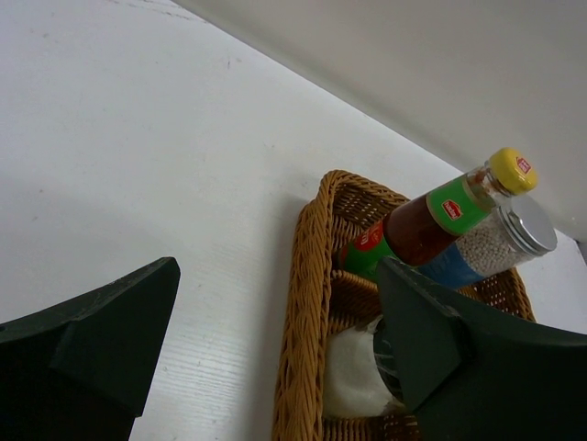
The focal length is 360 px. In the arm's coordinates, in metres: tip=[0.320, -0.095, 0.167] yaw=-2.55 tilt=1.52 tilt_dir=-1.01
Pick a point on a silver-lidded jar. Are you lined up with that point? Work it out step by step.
Silver-lidded jar: at (516, 234)
Going straight down, the gripper lands at: (173, 357)
Offset right in the image ≈ 0.219 m
Offset up in the image ≈ 0.089 m
Image right, in the arm's axes = (cos(yaw), sin(yaw)) = (cos(-2.55), sin(-2.55)) = (-0.830, -0.558)
Image up, in the arm's axes = (-sin(yaw), cos(yaw)) = (0.558, -0.830)
Move = offset right · image right + offset up · image up = 0.219 · (-0.830, -0.558) + 0.089 · (0.558, -0.830) = (-0.132, -0.196) m
Target = tip + move = (0.320, -0.095) + (-0.132, -0.196) = (0.188, -0.291) m
Distance to move = √((-0.132)² + (-0.196)²) = 0.236 m
Lined up (within 0.02 m)? 0.236 ≥ 0.02, so no
